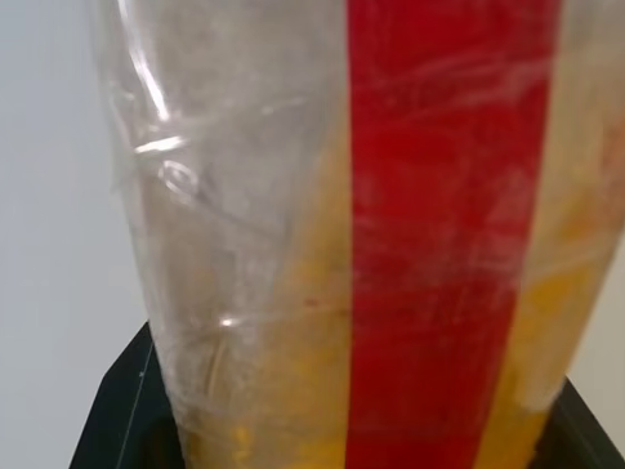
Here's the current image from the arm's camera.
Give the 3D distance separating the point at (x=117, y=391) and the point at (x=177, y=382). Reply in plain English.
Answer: The point at (x=117, y=391) and the point at (x=177, y=382) are 10 mm apart.
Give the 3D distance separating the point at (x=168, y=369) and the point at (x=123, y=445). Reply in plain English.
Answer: Measured point to point, the point at (x=168, y=369) and the point at (x=123, y=445) are 10 mm apart.
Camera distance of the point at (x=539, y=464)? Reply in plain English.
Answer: The scene depth at the point at (x=539, y=464) is 70 mm.
